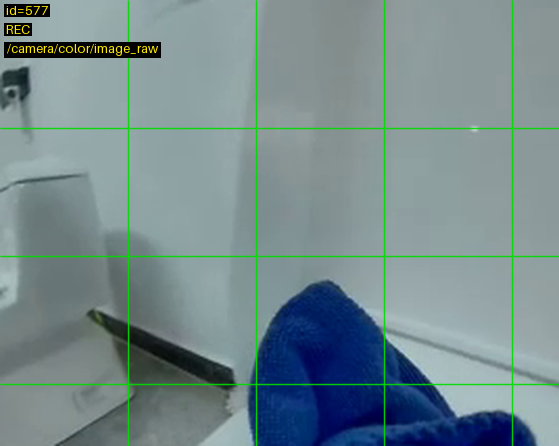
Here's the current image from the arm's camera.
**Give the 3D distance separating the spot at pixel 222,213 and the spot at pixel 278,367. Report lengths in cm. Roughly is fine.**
Roughly 64 centimeters.

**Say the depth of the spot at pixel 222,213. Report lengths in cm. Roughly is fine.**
Somewhere near 71 centimeters.

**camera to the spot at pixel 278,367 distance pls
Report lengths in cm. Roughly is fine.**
About 8 centimeters.

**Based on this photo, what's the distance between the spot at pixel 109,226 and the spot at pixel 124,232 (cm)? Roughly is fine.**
Around 10 centimeters, point to point.

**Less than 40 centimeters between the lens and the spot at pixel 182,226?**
no

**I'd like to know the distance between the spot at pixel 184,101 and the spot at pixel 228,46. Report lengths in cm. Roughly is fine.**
Around 16 centimeters, point to point.

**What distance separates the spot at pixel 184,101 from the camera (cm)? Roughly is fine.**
71 centimeters or so.

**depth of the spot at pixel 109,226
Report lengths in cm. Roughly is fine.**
The camera is 102 centimeters from the spot at pixel 109,226.

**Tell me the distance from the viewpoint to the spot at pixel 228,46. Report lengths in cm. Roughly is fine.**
Its depth is about 62 centimeters.

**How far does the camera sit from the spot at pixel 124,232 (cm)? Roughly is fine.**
Approximately 97 centimeters.

